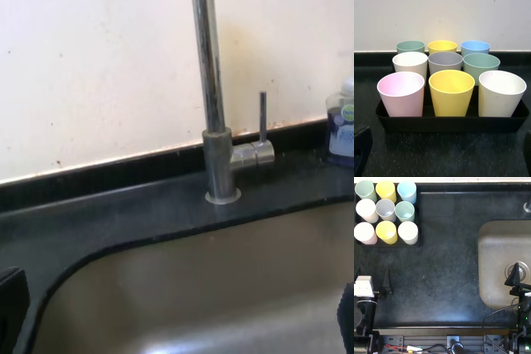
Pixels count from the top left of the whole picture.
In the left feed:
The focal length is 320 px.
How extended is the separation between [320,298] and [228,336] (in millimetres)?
136

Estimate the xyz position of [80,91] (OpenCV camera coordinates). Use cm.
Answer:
(-13.2, -11.9, 44.8)

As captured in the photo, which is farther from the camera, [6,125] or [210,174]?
[6,125]

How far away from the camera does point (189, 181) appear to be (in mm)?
488

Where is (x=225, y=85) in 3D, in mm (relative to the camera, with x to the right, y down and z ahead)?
(72, -134, 476)

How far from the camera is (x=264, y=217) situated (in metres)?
0.394

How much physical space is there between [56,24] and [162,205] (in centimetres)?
27.0

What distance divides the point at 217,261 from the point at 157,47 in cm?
29.5

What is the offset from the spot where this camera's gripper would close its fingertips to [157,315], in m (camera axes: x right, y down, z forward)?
(-0.028, 0.153, 0.329)

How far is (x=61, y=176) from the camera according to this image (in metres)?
0.478

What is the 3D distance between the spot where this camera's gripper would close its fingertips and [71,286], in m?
0.295

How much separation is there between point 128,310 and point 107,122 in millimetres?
260

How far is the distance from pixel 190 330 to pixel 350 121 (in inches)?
14.23

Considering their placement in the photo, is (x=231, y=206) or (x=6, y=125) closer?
(x=231, y=206)

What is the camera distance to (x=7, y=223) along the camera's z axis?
468 millimetres

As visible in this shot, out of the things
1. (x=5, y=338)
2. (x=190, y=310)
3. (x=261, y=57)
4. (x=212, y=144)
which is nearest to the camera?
(x=5, y=338)

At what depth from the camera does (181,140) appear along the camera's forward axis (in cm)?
49.6

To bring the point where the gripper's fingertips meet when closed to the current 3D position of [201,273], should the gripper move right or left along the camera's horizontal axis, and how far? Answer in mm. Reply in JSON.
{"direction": "right", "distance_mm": 29}

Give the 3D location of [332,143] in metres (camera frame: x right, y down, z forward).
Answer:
(0.226, -0.049, 0.461)

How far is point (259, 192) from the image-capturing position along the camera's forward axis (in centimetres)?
43.0

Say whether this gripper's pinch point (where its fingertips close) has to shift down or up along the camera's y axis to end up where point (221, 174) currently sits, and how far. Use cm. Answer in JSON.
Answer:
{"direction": "up", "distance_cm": 3.5}

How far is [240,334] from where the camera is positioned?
17.07 inches

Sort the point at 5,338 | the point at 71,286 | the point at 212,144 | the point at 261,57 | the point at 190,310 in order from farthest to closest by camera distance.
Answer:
the point at 261,57 → the point at 190,310 → the point at 212,144 → the point at 71,286 → the point at 5,338

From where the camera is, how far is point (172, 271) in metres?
0.405

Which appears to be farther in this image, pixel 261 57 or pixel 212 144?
pixel 261 57

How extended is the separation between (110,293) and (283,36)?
1.383 feet

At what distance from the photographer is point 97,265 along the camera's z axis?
0.376 metres
